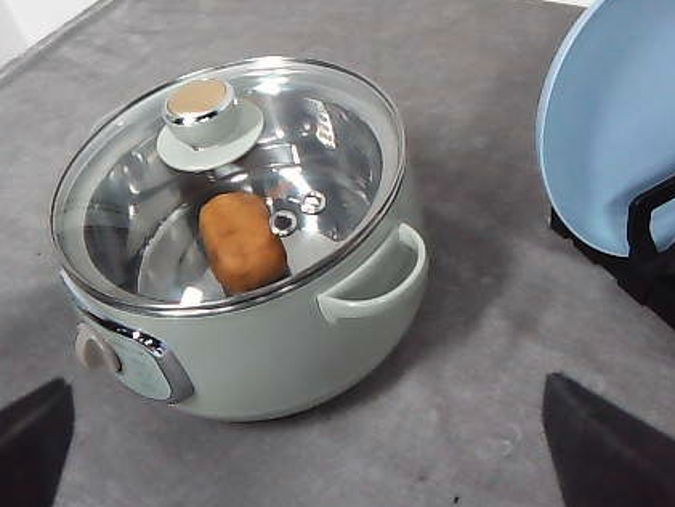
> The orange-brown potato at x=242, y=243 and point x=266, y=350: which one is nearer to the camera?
Point x=266, y=350.
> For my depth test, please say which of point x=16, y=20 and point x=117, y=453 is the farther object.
Point x=16, y=20.
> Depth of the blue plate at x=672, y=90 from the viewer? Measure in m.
About 0.500 m.
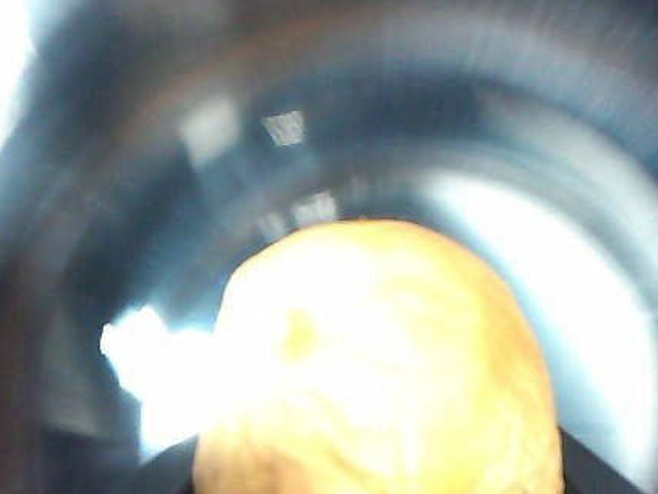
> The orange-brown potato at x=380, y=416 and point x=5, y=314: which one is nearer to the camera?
The orange-brown potato at x=380, y=416.
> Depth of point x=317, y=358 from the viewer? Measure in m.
About 0.088 m.
